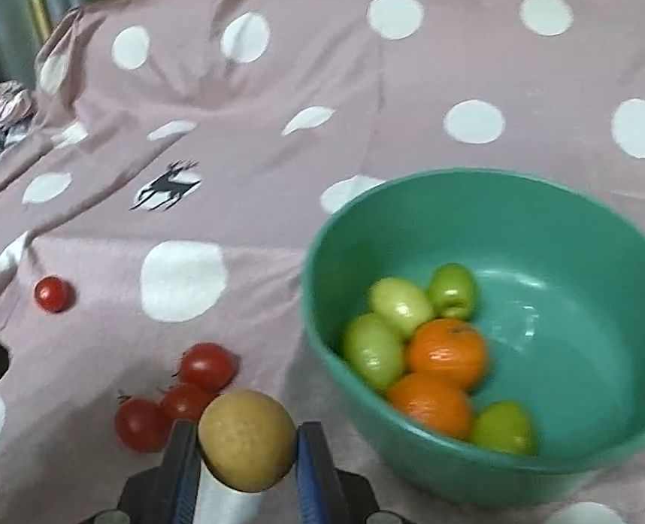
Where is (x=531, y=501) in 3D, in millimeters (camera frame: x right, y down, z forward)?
(94, 97, 163)

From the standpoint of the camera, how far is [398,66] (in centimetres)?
54.1

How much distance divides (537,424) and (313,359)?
0.430 feet

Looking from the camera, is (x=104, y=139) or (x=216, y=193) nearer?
(x=216, y=193)

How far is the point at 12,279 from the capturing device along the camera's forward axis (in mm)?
333

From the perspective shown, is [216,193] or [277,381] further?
[216,193]

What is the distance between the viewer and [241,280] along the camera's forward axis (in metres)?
0.31

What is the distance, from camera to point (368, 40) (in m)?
0.55

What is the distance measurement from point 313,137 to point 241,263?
9.52 inches

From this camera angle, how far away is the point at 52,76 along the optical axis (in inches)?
24.36

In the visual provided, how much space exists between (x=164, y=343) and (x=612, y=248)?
0.30 metres

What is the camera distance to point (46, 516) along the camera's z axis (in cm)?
18.5

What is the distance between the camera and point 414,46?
533mm

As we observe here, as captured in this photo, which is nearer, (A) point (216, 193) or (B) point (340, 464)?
(B) point (340, 464)

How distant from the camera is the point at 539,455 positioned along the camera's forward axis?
20.7 cm

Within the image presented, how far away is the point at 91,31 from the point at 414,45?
1.630ft

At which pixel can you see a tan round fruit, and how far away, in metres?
(246, 439), 0.102 metres

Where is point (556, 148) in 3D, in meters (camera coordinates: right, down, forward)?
(0.263, -0.131, 0.458)
